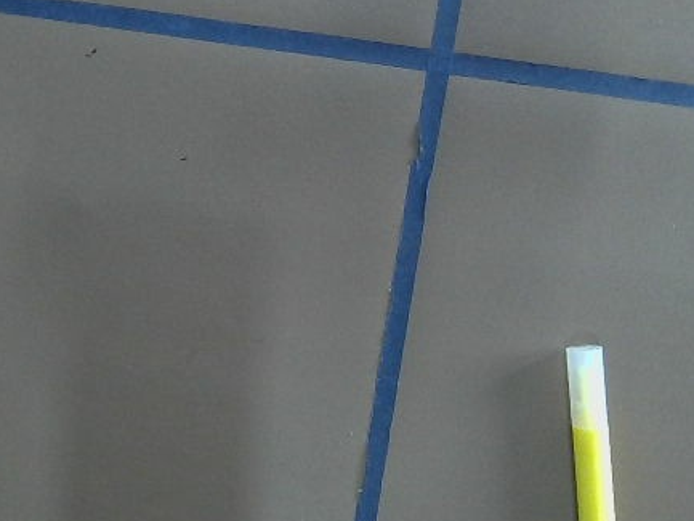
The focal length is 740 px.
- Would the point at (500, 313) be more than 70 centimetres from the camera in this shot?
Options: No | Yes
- No
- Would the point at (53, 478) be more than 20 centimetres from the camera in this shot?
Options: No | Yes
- Yes
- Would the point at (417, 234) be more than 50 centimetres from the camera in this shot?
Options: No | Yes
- No
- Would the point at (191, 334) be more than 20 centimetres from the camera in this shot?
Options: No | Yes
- Yes
